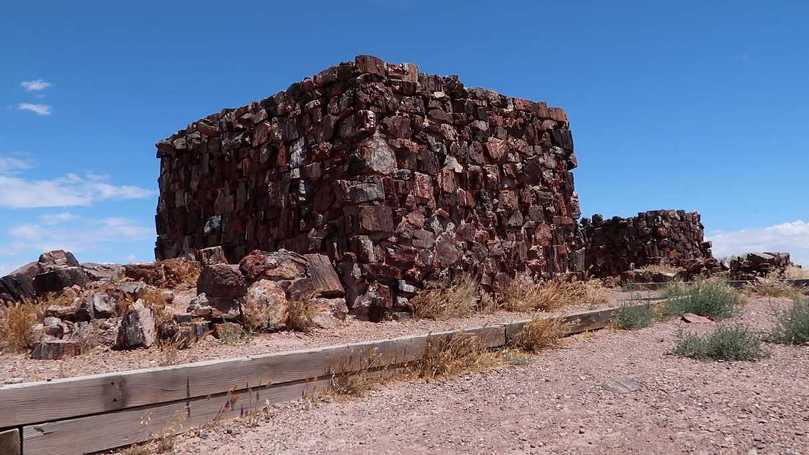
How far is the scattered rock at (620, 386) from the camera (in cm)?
497.3
